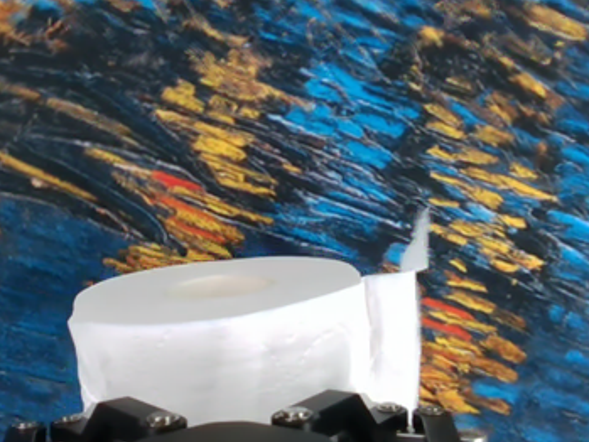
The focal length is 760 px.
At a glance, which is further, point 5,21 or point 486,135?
point 486,135

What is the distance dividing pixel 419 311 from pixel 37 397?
0.608 feet

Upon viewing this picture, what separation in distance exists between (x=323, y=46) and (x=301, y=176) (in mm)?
63

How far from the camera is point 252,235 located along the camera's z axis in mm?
362

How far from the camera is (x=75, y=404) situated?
347 millimetres

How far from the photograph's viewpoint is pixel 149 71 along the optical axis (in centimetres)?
35.0

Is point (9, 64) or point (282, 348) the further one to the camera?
point (9, 64)

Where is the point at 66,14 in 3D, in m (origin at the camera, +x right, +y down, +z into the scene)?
(-0.104, -0.095, 0.341)

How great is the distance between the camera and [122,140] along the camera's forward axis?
0.35m

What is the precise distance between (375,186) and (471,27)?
0.298ft

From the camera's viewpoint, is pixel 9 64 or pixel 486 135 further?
pixel 486 135

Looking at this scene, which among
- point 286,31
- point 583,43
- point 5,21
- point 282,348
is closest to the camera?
point 282,348

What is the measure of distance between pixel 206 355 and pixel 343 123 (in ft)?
0.62

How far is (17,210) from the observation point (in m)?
0.34

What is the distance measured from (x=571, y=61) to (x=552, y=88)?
0.02 m

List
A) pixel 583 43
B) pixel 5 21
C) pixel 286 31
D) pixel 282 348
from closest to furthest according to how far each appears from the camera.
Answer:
pixel 282 348, pixel 5 21, pixel 286 31, pixel 583 43

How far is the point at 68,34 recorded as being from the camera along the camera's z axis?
34.2cm

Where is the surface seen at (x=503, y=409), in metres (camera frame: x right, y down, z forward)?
(0.103, 0.093, 0.389)

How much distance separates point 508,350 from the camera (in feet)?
1.27

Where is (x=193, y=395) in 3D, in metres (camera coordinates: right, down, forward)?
(-0.028, 0.048, 0.208)

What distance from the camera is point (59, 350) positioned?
0.35 m

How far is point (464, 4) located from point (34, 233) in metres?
0.23

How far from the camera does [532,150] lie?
0.39 meters
